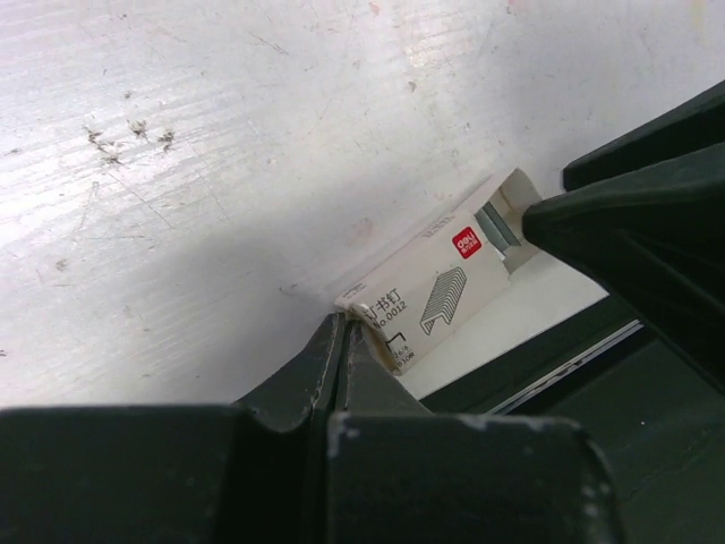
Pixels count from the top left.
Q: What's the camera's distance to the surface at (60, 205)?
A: 0.122 m
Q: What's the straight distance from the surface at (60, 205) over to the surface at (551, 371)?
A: 0.190 m
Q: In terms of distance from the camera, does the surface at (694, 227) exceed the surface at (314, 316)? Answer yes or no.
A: No
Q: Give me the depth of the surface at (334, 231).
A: 0.149 m
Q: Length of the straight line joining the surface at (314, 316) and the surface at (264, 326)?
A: 0.017 m
